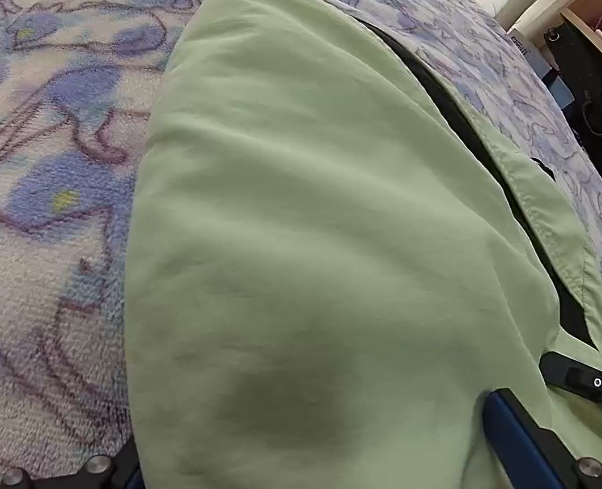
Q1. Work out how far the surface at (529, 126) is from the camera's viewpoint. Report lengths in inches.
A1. 14.6

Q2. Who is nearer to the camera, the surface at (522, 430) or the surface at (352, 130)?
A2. surface at (522, 430)

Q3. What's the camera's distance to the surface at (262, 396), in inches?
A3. 2.7

